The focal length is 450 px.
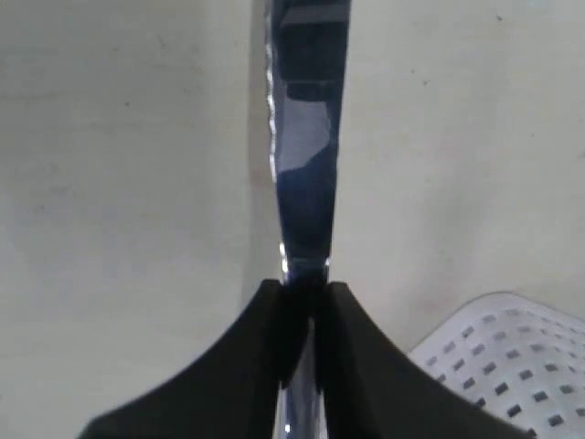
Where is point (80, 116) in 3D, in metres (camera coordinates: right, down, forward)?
(-0.050, -0.020, 0.108)

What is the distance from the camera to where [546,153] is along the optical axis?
138mm

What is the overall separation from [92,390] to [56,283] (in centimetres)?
6.2

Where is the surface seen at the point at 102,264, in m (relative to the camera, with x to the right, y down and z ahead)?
(-0.057, 0.019, 0.136)

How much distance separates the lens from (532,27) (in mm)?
113

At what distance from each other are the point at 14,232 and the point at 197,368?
81 millimetres

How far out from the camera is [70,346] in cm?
15.6

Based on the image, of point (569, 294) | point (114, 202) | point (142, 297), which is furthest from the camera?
point (569, 294)

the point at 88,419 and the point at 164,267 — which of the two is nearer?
the point at 164,267

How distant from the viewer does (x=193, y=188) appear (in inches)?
4.91

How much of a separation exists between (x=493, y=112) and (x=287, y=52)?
72 millimetres

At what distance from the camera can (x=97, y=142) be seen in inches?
4.41

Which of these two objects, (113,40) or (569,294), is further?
(569,294)

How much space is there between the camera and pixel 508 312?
0.552 ft

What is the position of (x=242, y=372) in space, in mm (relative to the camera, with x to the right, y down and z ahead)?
(-8, 27, 72)

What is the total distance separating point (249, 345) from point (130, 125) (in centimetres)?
6.2

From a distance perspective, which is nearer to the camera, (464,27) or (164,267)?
(464,27)

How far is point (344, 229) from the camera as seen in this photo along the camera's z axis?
5.62 inches

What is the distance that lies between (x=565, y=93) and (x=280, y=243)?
0.09 meters

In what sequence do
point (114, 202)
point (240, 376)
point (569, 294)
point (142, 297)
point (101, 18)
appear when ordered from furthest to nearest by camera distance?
point (569, 294) > point (142, 297) > point (114, 202) > point (101, 18) > point (240, 376)

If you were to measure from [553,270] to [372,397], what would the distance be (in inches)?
5.46

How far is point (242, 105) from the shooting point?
112 millimetres

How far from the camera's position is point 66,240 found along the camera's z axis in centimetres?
12.8
